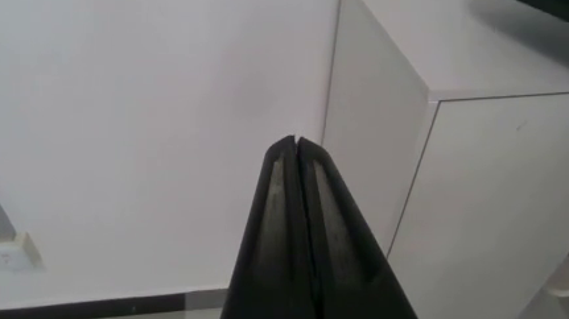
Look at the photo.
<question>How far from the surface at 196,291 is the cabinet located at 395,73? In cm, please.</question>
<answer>~68.6 cm</answer>
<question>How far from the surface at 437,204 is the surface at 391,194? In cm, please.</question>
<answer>~4.1 cm</answer>
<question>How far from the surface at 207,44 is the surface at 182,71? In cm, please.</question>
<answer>~5.2 cm</answer>
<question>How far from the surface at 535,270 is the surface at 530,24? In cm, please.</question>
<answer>~29.7 cm</answer>
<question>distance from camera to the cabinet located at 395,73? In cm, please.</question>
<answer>It's about 38.8 cm away.</answer>
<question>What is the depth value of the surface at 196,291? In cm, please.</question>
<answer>I'd estimate 90.1 cm.</answer>
